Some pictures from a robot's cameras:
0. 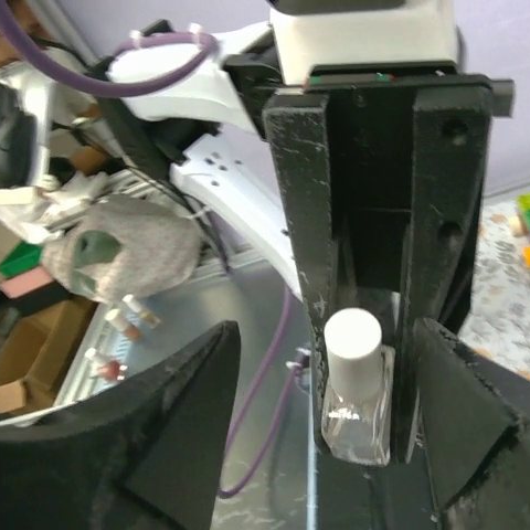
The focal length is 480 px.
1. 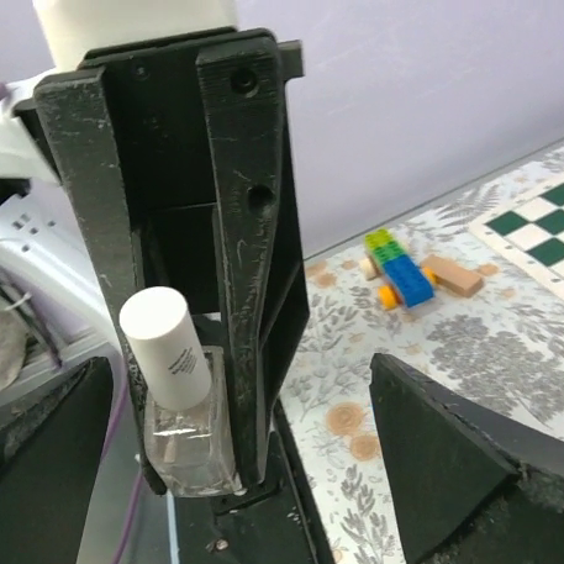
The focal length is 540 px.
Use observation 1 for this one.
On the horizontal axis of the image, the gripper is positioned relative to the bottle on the right.
